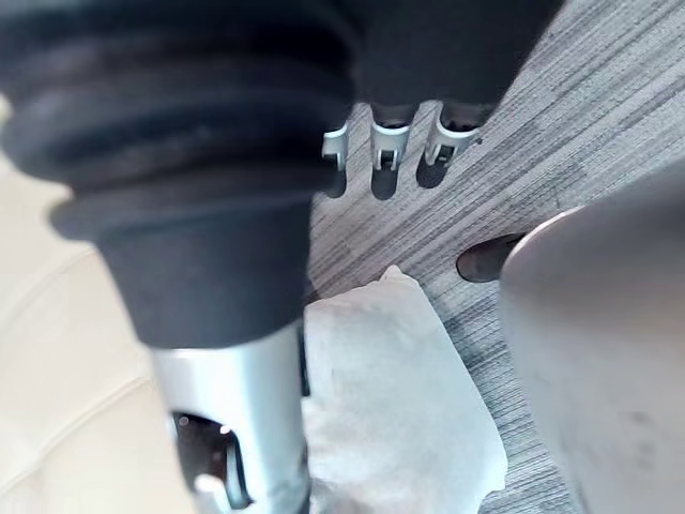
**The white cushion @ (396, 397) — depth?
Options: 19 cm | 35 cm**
35 cm

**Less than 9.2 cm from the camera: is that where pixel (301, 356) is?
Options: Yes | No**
Yes

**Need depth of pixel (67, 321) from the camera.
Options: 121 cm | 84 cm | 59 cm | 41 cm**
41 cm

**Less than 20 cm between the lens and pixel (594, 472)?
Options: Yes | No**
Yes

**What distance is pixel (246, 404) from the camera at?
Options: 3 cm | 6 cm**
6 cm

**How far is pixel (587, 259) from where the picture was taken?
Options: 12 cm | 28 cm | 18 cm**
12 cm

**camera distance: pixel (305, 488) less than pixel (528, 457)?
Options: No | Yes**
Yes

